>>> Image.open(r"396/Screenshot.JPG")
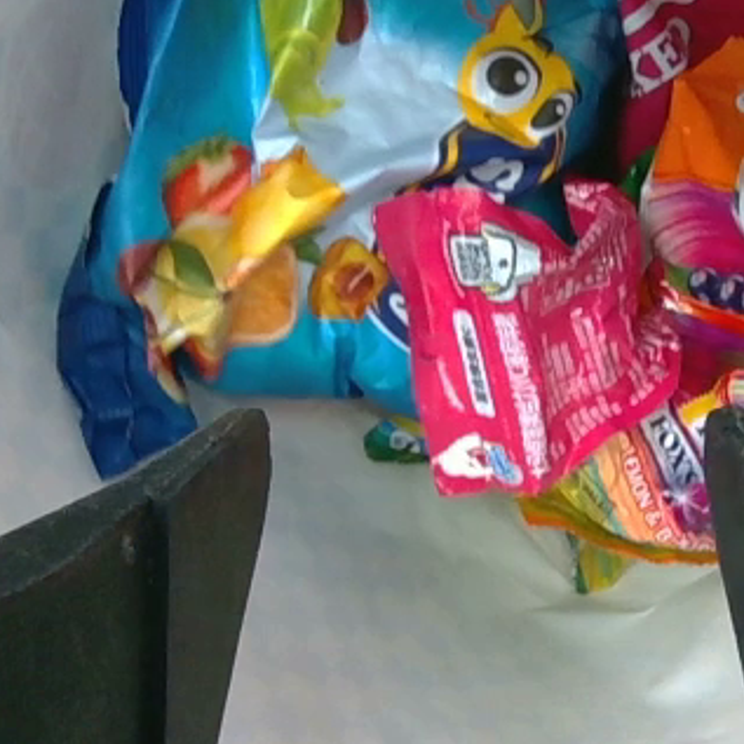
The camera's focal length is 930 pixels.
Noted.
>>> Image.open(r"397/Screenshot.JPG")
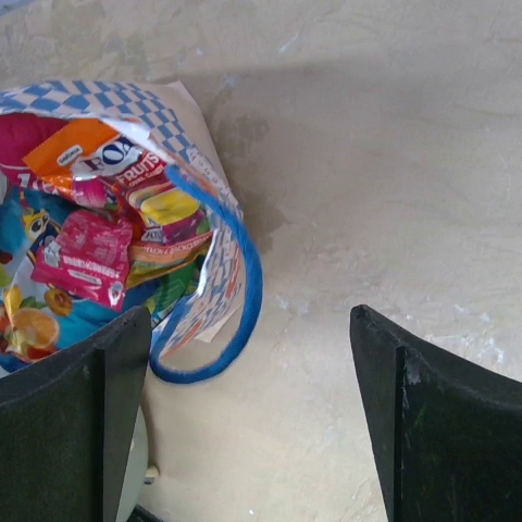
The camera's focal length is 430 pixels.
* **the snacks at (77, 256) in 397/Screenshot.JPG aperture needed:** 77 millimetres
